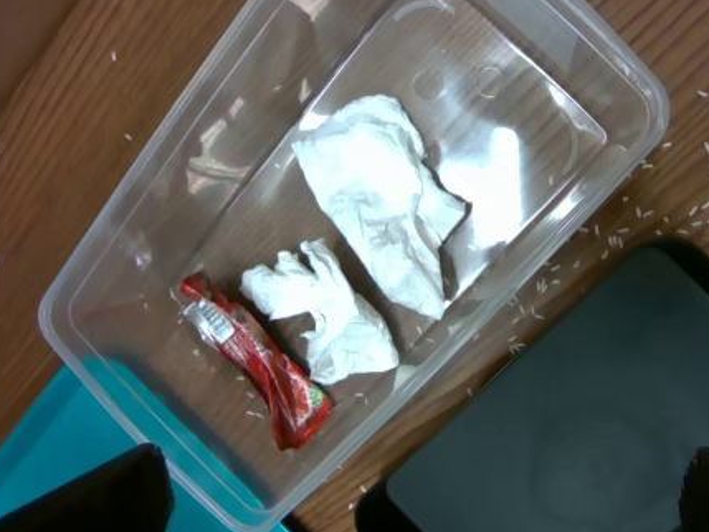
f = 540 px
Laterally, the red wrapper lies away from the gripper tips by 0.132 metres to the left.
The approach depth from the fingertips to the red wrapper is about 0.245 metres.
